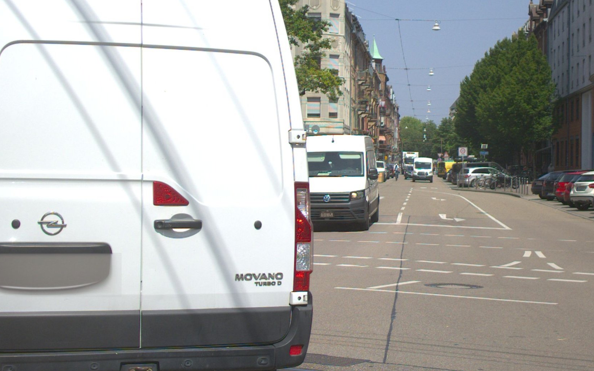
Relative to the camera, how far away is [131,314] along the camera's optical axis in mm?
6390

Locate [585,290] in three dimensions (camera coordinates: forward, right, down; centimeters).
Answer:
(1639, 384, 139)

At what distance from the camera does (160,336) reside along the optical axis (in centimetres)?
641

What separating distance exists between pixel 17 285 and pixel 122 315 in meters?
0.55

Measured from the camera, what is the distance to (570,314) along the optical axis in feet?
43.4

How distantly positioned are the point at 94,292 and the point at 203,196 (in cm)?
76

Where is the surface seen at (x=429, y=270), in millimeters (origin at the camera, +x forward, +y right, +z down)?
(18840, 2026, 1299)

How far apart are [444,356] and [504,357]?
499 mm

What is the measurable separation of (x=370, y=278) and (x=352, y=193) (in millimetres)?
14686

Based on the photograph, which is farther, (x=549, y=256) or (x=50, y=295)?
(x=549, y=256)

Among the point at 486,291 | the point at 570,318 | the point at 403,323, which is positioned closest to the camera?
the point at 403,323

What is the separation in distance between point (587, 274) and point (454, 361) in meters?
10.2

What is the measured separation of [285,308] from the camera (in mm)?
6708

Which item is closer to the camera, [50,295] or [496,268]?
[50,295]

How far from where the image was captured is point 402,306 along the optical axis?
13.5 meters

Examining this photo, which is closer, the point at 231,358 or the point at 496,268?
the point at 231,358

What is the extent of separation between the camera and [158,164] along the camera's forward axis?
647 cm

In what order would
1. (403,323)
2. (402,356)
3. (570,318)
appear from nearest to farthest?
1. (402,356)
2. (403,323)
3. (570,318)

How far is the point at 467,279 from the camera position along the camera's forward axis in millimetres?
17538

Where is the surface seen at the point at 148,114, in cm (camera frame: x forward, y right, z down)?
(643, -77, -37)

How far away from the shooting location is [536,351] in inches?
403

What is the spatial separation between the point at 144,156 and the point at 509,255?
670 inches

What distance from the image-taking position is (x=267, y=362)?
259 inches
